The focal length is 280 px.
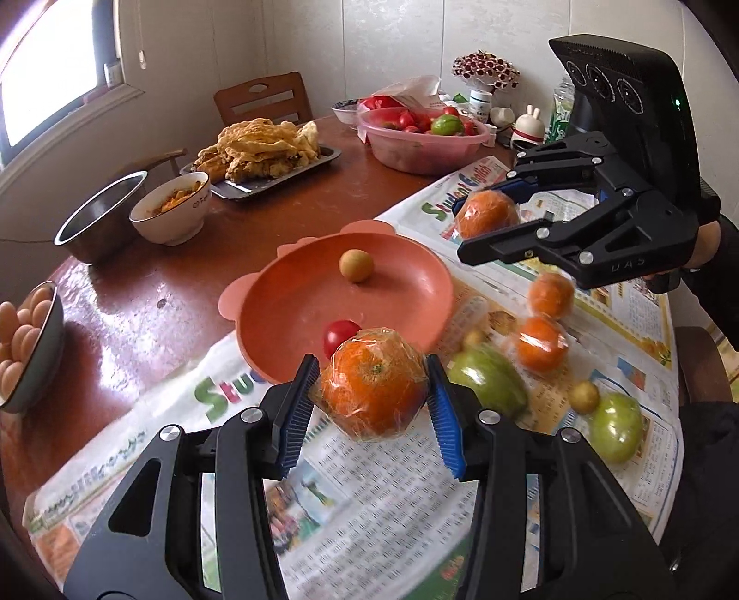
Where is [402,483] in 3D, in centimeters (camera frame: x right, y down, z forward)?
(1.8, 10.4, 13.1)

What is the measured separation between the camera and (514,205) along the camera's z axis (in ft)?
0.484

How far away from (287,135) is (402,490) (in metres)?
0.452

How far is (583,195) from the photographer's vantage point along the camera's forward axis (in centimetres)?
37.6

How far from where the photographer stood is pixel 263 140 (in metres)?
0.356

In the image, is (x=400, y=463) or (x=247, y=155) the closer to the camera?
(x=400, y=463)

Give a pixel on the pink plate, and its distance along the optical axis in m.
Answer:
(429, 282), 0.216 m

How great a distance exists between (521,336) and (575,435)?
11.4 cm

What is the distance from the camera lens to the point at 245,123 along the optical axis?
355mm

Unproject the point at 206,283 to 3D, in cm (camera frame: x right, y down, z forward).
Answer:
(-15.7, -1.2, 24.3)

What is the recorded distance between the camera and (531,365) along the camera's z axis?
16.1 cm

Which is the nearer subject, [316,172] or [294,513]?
[294,513]

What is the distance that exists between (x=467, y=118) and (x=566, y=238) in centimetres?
40.9

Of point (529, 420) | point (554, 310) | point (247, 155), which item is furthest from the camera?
point (247, 155)

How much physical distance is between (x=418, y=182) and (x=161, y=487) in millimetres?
402

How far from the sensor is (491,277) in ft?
0.790

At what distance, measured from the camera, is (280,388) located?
92 mm

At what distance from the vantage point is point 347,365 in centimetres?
9.7
